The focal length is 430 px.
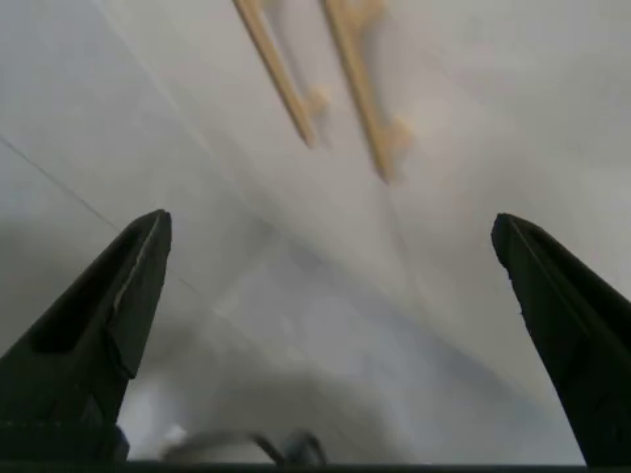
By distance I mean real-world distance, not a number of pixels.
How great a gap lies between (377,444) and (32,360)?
71.7 cm

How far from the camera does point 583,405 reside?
0.280ft

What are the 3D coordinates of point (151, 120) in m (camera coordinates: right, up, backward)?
(-0.251, 0.179, -0.653)

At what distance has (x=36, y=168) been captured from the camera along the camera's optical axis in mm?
581

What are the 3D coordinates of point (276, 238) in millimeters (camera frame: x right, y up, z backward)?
(-87, -3, -962)

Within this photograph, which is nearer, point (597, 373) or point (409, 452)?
point (597, 373)

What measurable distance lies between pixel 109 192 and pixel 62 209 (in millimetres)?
71

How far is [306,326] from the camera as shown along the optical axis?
0.84 metres

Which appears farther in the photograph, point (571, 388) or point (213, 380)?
point (213, 380)

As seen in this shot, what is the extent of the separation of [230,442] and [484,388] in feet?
1.49

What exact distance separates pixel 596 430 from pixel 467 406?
2.170ft

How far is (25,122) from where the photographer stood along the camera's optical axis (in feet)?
1.78

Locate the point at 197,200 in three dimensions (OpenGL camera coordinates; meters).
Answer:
(-0.216, 0.067, -0.787)

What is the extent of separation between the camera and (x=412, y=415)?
0.70 metres

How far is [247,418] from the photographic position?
801 mm

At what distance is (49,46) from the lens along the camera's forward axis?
50.6 cm

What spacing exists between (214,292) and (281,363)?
0.729 feet

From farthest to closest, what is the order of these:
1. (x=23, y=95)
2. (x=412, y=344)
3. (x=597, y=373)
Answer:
(x=412, y=344) → (x=23, y=95) → (x=597, y=373)

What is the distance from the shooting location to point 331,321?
0.83 meters

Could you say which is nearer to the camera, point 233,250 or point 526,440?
point 526,440

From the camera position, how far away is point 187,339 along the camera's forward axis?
0.94 meters

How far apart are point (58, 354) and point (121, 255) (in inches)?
1.08

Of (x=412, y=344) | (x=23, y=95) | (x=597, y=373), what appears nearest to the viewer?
(x=597, y=373)
